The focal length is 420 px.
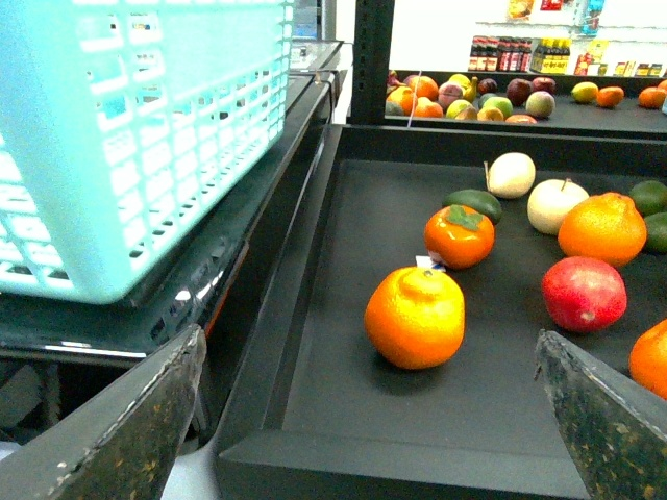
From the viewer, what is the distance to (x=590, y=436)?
0.08 metres

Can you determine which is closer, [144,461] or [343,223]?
[144,461]

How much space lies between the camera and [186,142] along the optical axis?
250 millimetres

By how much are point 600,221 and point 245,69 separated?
468mm

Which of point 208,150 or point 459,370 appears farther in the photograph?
point 459,370

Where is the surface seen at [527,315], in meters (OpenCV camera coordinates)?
(0.230, 0.071, 0.487)

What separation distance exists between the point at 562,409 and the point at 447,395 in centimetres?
30.6

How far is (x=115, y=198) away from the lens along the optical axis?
0.580 ft

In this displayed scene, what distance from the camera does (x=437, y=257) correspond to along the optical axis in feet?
1.83

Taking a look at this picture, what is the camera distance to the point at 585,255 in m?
0.53

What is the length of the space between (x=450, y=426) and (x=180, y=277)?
0.835 feet

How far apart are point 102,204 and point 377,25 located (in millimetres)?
965

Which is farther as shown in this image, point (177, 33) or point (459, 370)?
point (459, 370)

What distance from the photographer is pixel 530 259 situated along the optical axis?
59.7cm

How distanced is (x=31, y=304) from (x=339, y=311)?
321 millimetres

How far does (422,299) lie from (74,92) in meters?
0.29

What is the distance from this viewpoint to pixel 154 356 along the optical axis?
8.4 centimetres

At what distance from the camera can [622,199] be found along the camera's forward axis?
52.8 cm

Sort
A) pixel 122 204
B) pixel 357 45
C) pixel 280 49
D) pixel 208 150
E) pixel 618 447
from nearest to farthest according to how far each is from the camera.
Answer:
pixel 618 447 < pixel 122 204 < pixel 208 150 < pixel 280 49 < pixel 357 45

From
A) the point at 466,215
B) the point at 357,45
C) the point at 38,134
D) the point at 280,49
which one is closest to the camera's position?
the point at 38,134

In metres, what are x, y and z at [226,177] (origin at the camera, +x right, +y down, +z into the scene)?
(-0.078, -0.057, 0.306)

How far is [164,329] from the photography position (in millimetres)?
197

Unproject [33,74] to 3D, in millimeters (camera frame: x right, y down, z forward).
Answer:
(-95, -57, 131)
